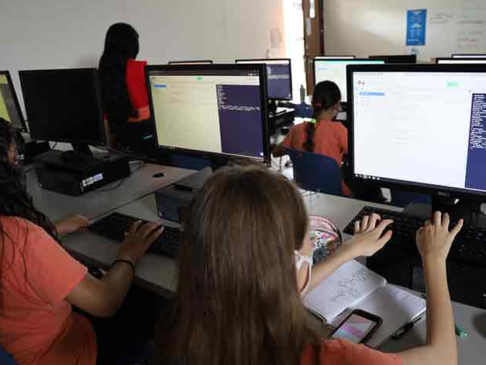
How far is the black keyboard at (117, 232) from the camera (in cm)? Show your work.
Edge pixels: (88, 226), (178, 249)
Actual size parallel to the image plane ≈ 31.2 cm
Apparent size = √((178 − 88)² + (249 − 226)²) = 93 px
Focal length ≈ 460 px
Depth = focal length × actual size / apparent size = 460 × 31.2 / 93 = 154.3 cm
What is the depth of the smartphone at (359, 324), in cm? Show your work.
Edge pixels: (330, 336), (382, 319)
Actual size parallel to the image plane ≈ 11.3 cm
Apparent size = √((382 − 330)² + (336 − 319)²) = 55 px
Depth = focal length × actual size / apparent size = 460 × 11.3 / 55 = 94.5 cm
